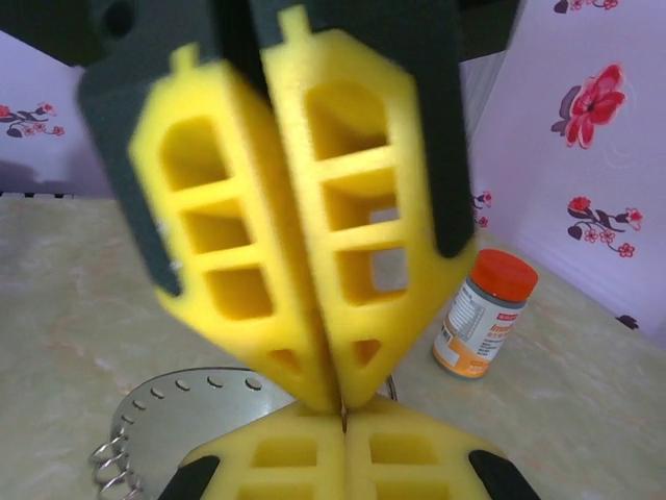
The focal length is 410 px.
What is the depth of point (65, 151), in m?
0.52
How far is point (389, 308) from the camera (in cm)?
6.2
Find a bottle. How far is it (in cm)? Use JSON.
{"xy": [489, 302], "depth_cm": 32.1}
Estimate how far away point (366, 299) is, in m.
0.07
